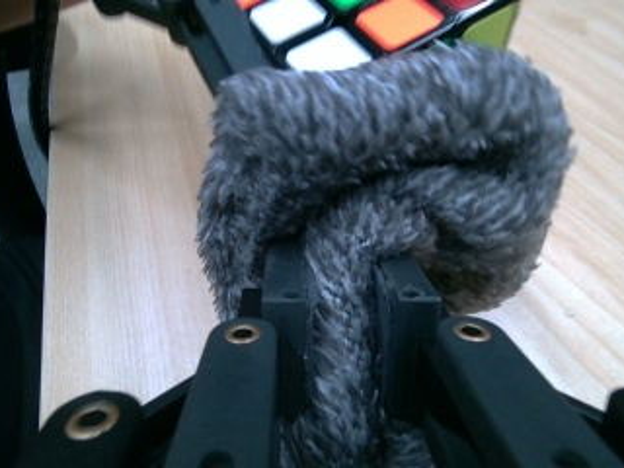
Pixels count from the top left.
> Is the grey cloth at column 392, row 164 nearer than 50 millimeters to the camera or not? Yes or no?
No.
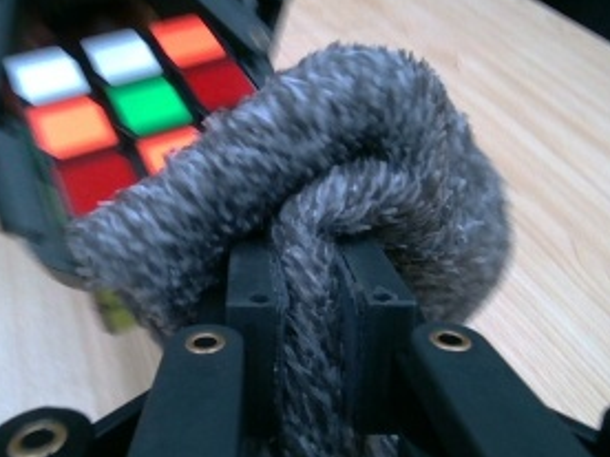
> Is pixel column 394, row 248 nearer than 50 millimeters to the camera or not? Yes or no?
No.
